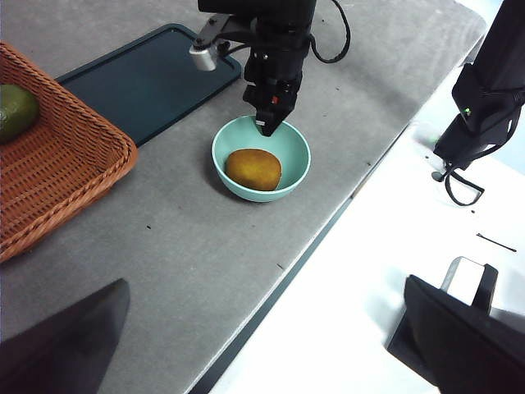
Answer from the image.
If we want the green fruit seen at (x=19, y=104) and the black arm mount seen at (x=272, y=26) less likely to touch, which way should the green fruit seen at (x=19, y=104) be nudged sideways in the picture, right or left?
left
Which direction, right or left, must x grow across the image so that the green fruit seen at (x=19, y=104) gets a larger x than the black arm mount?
left
